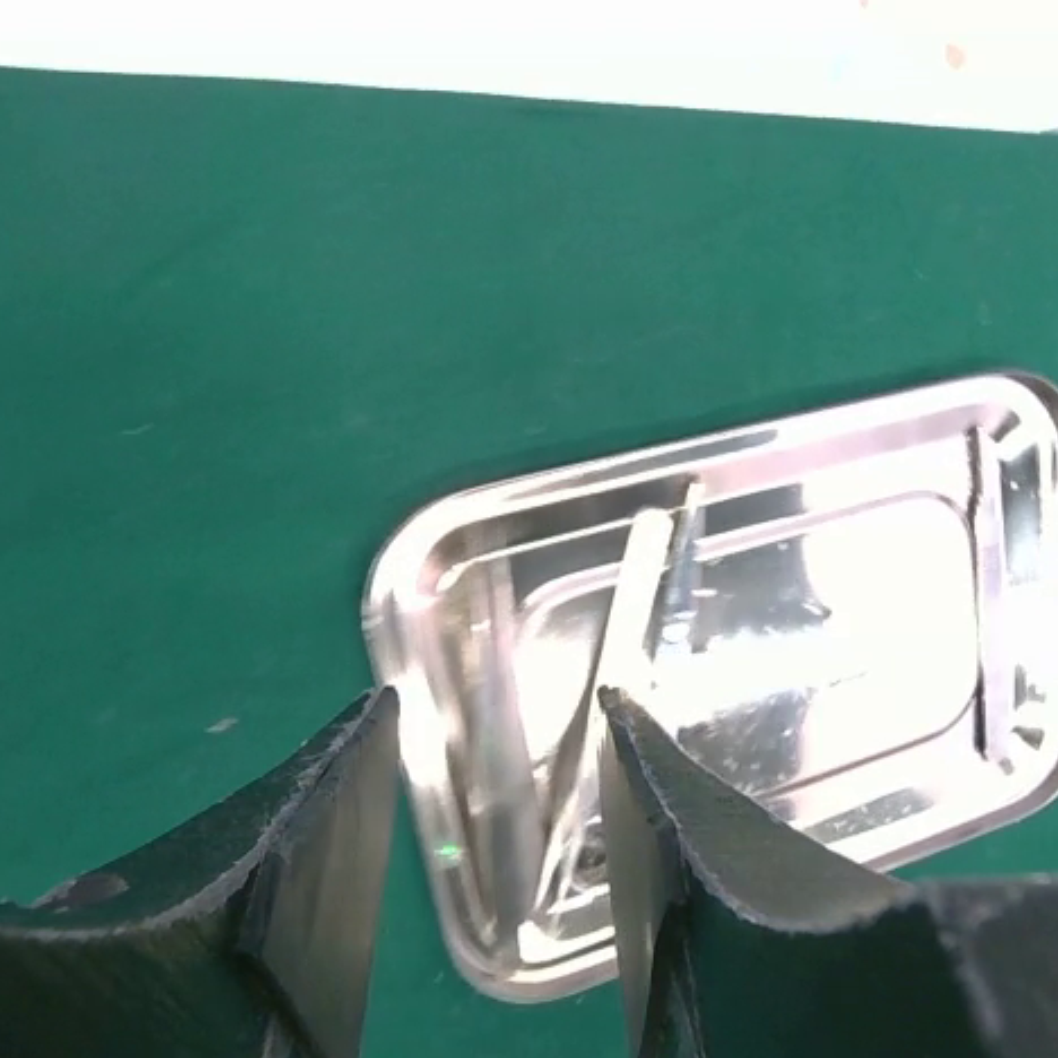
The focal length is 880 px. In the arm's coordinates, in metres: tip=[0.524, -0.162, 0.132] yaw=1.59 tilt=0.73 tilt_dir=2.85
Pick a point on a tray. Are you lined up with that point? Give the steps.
Tray: pixel (986, 681)
Going straight down, the gripper lands at: (413, 580)
Gap right in the picture ≈ 0.206 m
Gap up in the picture ≈ -0.048 m
Picture right, in the arm's axes = (cos(yaw), sin(yaw)) = (cos(1.59), sin(1.59)) = (-0.019, 1.000)
Picture up, in the arm's axes = (-sin(yaw), cos(yaw)) = (-1.000, -0.019)
Move = gap right × picture right + gap up × picture up = 0.206 × (-0.019, 1.000) + (-0.048) × (-1.000, -0.019) = (0.044, 0.207) m
New position = tip + move = (0.524, -0.162) + (0.044, 0.207) = (0.568, 0.045) m
Distance to move = √(0.044² + 0.207²) = 0.212 m
Lined up (within 0.02 m)? 0.212 ≥ 0.02, so no
